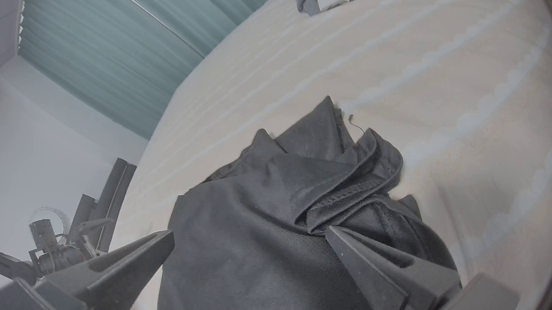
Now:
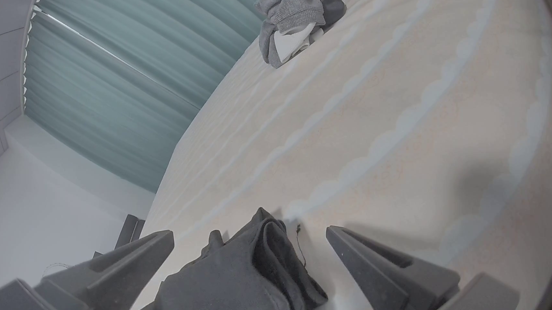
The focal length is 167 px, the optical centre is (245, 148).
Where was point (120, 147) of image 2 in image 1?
[116, 89]
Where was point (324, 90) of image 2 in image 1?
[365, 34]
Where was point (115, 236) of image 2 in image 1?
[103, 180]
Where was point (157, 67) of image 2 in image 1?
[166, 8]
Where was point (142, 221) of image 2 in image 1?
[133, 166]
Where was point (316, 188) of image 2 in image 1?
[362, 92]
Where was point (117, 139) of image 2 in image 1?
[114, 80]
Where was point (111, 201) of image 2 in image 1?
[102, 144]
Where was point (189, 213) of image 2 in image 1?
[208, 136]
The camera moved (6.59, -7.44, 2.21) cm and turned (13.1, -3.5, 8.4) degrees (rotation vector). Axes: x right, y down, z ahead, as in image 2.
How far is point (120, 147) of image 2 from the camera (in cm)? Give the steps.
In image 1: (116, 89)
Lens distortion: too large to triangulate
Depth by eye ~ 180.6 cm
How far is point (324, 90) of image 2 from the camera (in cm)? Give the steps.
In image 1: (365, 34)
Lens distortion: too large to triangulate
Depth by eye ~ 17.8 cm
